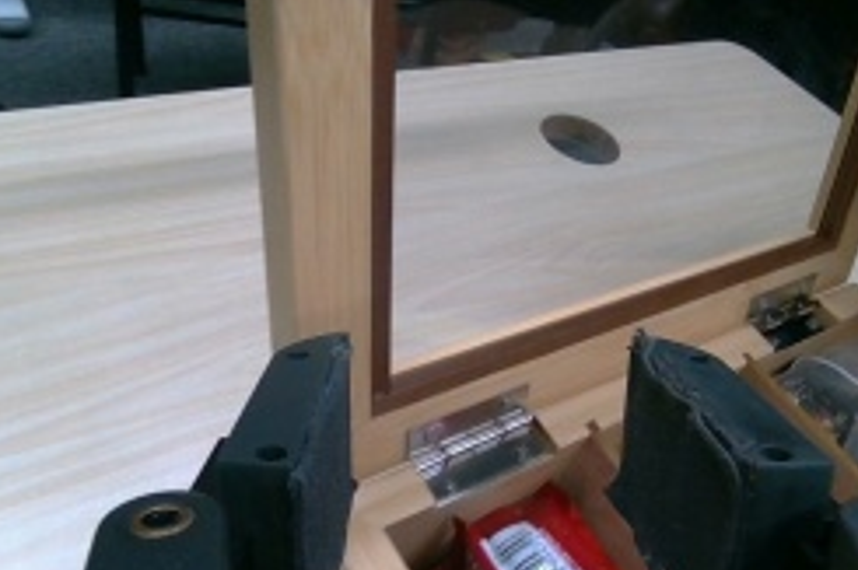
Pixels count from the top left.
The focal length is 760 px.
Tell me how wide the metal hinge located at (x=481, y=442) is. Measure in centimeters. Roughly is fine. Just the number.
2
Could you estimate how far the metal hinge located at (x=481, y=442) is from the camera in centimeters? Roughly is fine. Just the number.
19
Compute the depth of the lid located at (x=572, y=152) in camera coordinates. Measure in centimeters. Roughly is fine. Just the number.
18
